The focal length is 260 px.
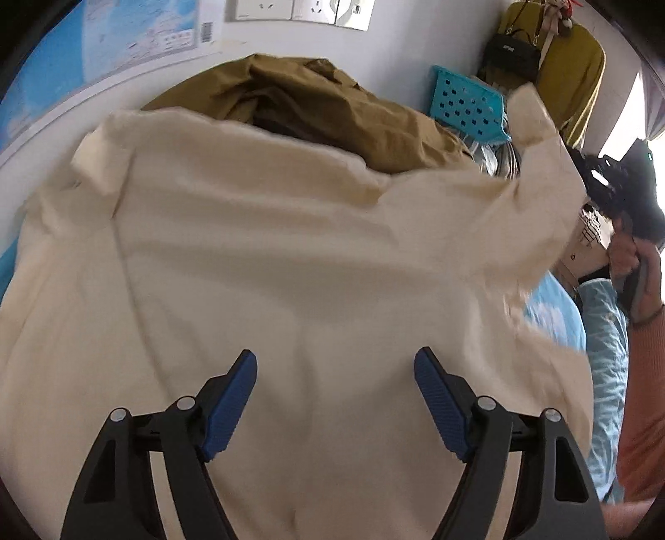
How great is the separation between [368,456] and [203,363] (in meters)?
0.096

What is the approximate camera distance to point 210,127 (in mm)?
137

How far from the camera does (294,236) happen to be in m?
0.154

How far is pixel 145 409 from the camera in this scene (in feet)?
0.322

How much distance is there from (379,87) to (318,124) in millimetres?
393

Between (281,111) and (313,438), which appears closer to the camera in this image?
(313,438)

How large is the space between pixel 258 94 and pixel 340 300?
20.6 centimetres

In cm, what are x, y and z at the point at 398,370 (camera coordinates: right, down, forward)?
(3.5, 4.5, 12.6)

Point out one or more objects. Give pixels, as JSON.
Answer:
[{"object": "lifted sleeve", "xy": [537, 174]}]

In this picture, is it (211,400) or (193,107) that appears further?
(193,107)

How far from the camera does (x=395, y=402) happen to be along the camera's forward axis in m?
0.118

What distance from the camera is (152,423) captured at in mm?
62

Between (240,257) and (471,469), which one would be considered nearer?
(471,469)

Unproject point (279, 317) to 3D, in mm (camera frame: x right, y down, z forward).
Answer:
(-28, 18, 138)

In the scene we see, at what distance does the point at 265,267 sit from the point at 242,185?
61 millimetres

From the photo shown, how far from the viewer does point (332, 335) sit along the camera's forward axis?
0.135 metres

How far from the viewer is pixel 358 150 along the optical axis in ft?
0.671

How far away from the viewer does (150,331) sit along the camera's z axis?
0.394 ft
